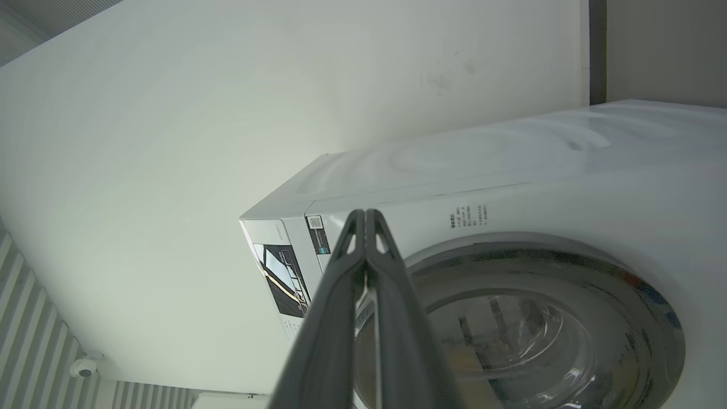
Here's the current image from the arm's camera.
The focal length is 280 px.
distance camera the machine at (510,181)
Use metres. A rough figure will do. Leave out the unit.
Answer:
0.37
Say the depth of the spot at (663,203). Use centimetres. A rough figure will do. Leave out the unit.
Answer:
33
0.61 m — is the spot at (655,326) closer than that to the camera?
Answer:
Yep
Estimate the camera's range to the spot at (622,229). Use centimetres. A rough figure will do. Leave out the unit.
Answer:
35
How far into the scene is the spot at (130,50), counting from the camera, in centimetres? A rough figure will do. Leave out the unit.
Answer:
105
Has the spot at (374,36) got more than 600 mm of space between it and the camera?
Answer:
Yep
